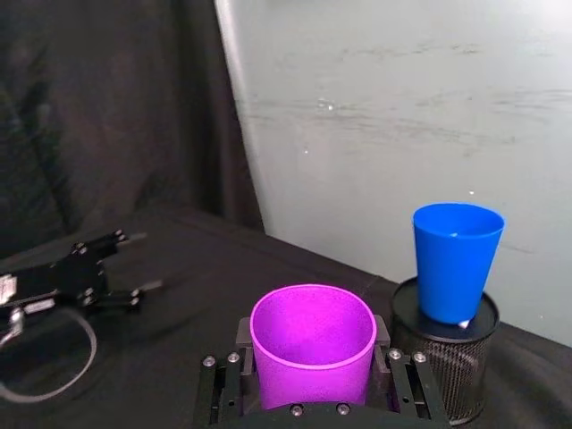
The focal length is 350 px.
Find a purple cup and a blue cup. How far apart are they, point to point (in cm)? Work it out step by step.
Purple cup: at (313, 331), depth ~ 16.9 cm
Blue cup: at (469, 245), depth ~ 23.4 cm
Offset across the image ~ 11.5 cm
Depth offset = 23.4 - 16.9 = 6.5 cm
Straight-line distance = sqrt(offset across the image**2 + depth offset**2) = sqrt(11.5**2 + 6.5**2) = 13.2 cm
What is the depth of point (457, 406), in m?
0.287
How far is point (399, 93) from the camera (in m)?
0.659
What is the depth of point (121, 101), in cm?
75.9
